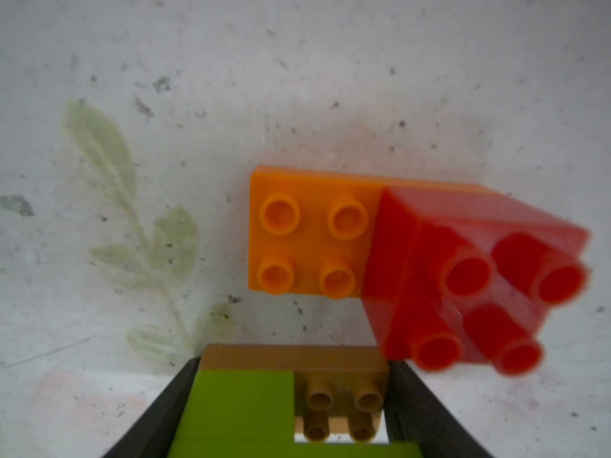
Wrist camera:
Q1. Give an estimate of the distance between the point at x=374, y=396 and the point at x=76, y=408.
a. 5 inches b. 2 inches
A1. a

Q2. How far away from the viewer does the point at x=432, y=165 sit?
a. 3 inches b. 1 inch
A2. a

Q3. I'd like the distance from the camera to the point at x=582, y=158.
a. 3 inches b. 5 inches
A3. a

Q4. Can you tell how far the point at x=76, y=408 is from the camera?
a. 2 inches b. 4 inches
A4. b

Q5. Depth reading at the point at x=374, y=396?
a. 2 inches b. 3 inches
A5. b

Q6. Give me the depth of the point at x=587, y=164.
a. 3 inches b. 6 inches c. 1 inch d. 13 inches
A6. a

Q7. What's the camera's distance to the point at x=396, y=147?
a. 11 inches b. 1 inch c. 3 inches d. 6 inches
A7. c

